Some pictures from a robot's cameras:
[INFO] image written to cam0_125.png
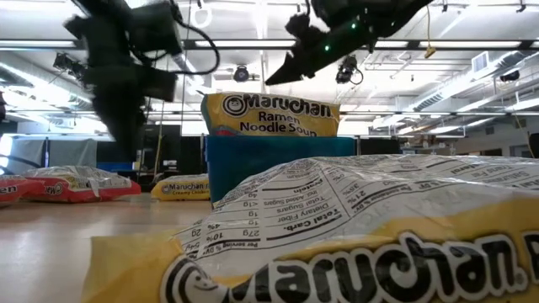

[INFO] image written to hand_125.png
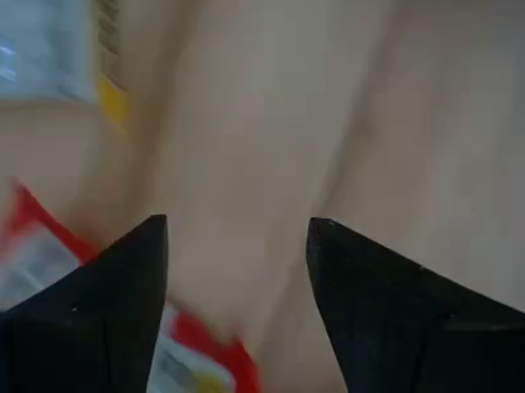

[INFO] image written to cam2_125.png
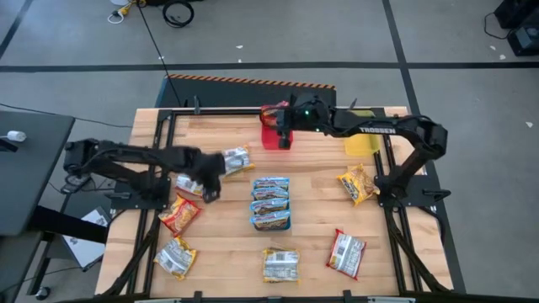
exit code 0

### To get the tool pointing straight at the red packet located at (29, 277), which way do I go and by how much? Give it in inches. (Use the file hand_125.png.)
3.3 in to the left / 1.9 in down

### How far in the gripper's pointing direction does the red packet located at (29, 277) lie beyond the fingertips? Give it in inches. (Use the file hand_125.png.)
2.0 in

